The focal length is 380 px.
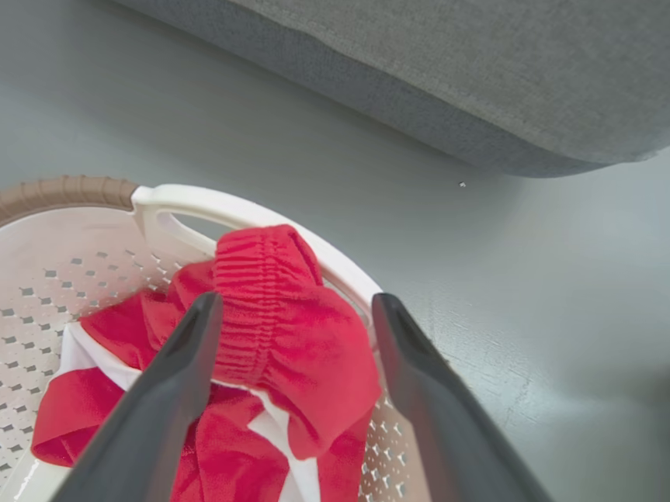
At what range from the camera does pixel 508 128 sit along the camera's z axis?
0.25 meters

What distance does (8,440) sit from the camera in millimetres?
209

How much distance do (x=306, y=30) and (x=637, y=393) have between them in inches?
16.85

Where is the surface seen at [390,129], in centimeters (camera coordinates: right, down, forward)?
(5.6, -12.4, 39.4)

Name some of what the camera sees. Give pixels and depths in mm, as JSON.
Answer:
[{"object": "bunched elastic waistband", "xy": [255, 284], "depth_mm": 124}, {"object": "basket", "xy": [42, 192], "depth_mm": 138}]

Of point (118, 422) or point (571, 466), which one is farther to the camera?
point (571, 466)

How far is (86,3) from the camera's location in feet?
1.26

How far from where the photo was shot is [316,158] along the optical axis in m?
0.38

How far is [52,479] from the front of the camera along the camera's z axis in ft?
0.80

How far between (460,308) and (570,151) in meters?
0.16

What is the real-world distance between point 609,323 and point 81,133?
1.782ft

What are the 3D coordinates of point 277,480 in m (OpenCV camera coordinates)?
(-0.035, 0.140, 0.227)

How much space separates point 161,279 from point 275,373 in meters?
0.12

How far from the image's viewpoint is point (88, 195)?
144 mm

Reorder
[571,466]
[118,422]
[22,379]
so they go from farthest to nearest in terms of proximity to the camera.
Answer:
[571,466] > [22,379] > [118,422]

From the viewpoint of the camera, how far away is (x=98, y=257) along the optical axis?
0.18 m

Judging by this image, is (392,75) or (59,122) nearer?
(392,75)

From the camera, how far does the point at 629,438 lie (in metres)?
0.35
